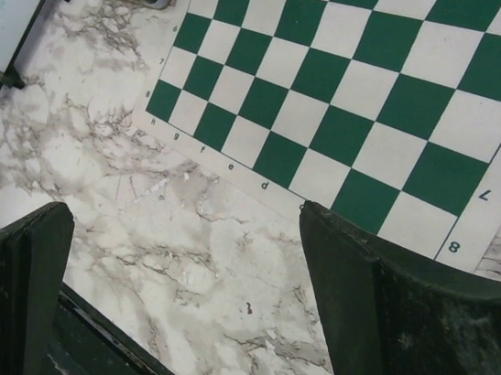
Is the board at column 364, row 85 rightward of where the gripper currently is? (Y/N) Y.
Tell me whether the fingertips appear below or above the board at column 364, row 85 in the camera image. The fingertips appear below the board at column 364, row 85 in the camera image.
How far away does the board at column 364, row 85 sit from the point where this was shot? The distance between the camera and the board at column 364, row 85 comes out to 291 millimeters.
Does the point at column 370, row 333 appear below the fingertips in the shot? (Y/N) Y.
